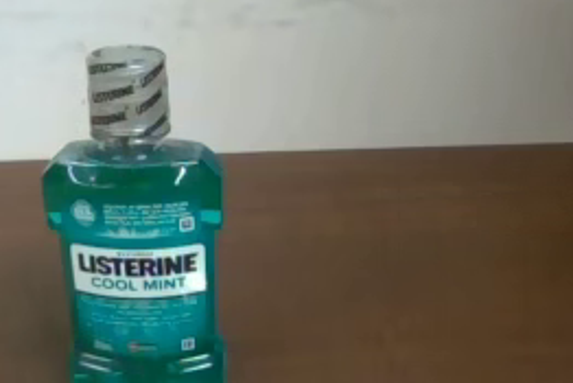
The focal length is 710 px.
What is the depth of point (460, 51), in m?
0.602
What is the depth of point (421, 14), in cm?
58.5
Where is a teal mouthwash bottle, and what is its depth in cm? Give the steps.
Location: (134, 180)
Edge pixels: (58, 230), (220, 228)
Size in pixels = √((220 - 58)² + (230 - 228)²) = 162 px
Physical size ≈ 6.8 cm
Depth = focal length · physical size / size in pixels = 710 · 6.8 / 162 = 29.8 cm
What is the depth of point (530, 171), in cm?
59.1
